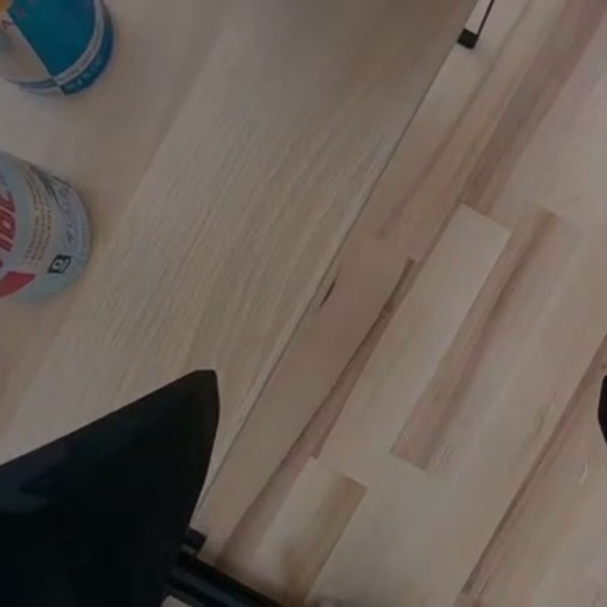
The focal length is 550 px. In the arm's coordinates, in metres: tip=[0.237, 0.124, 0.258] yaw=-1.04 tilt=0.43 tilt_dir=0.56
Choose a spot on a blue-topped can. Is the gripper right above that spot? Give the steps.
Blue-topped can: pixel (39, 41)
Spot straight below the gripper: (397, 366)
Offset right in the picture ≈ -0.131 m
Offset up in the picture ≈ 0.122 m
Picture right, in the arm's axes = (cos(yaw), sin(yaw)) = (cos(-1.04), sin(-1.04)) = (0.506, -0.862)
Picture up, in the arm's axes = (-sin(yaw), cos(yaw)) = (0.862, 0.506)
Move = offset right × picture right + offset up × picture up = -0.131 × (0.506, -0.862) + 0.122 × (0.862, 0.506) = (0.039, 0.175) m
Target = tip + move = (0.237, 0.124) + (0.039, 0.175) = (0.276, 0.299) m
Distance to move = √(0.039² + 0.175²) = 0.179 m
Lined up (within 0.02 m)? 0.179 ≥ 0.02, so no
